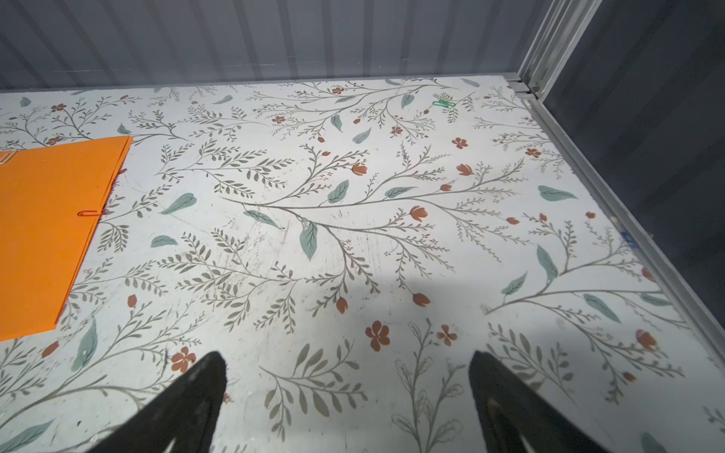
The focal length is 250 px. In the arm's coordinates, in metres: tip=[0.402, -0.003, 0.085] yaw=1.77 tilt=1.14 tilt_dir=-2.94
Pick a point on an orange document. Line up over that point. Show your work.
Orange document: pixel (56, 181)
Spot straight below the gripper: (352, 394)
Gap right in the image ≈ -0.285 m
Gap up in the image ≈ 0.159 m
Image right, in the arm's axes = (cos(yaw), sin(yaw)) = (cos(1.77), sin(1.77)) = (-0.198, 0.980)
Image up, in the arm's axes = (-sin(yaw), cos(yaw)) = (-0.980, -0.198)
Move = gap right × image right + gap up × image up = -0.285 × (-0.198, 0.980) + 0.159 × (-0.980, -0.198) = (-0.099, -0.311) m
Target = tip + move = (0.402, -0.003) + (-0.099, -0.311) = (0.303, -0.314) m
Length of the move = √((-0.099)² + (-0.311)²) = 0.326 m
Lined up already (within 0.02 m)? 0.326 ≥ 0.02, so no
